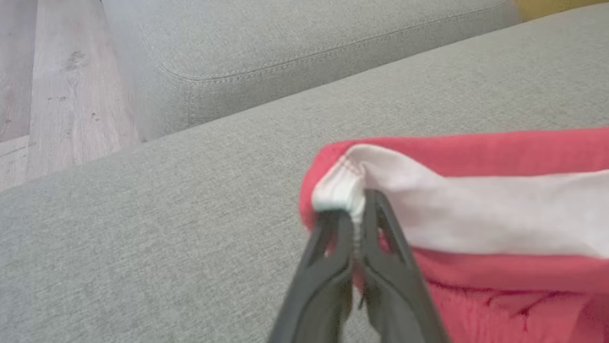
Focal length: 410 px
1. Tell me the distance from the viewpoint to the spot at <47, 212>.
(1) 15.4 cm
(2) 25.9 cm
2
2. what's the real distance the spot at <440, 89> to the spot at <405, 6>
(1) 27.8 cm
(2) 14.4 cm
1
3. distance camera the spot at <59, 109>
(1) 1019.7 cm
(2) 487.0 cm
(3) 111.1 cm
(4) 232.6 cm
3
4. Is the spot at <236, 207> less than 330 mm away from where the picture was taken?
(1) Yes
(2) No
1
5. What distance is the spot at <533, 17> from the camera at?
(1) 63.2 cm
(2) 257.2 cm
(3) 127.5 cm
1
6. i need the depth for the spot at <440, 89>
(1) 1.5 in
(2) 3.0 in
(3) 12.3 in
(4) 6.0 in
3
